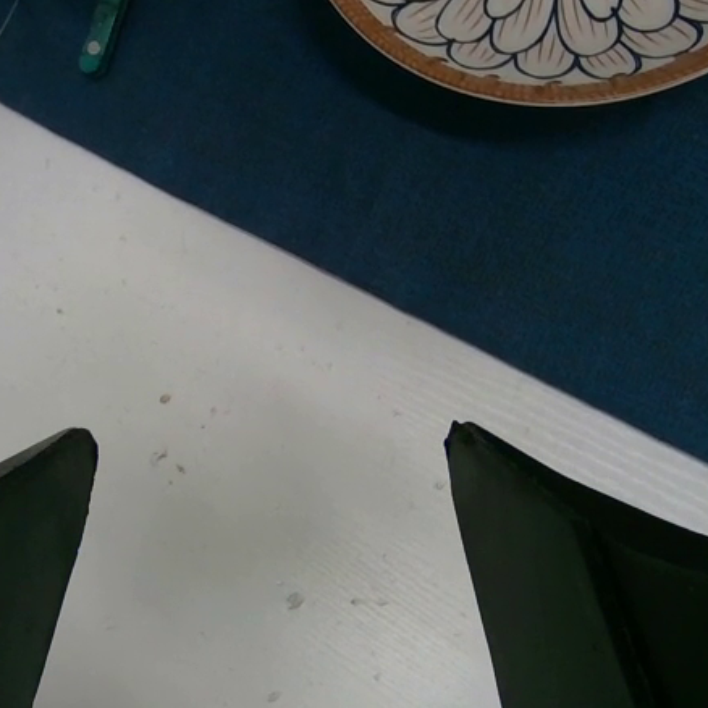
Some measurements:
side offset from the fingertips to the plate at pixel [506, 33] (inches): right by 3.5
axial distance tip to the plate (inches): 6.7
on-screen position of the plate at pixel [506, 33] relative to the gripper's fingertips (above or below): above
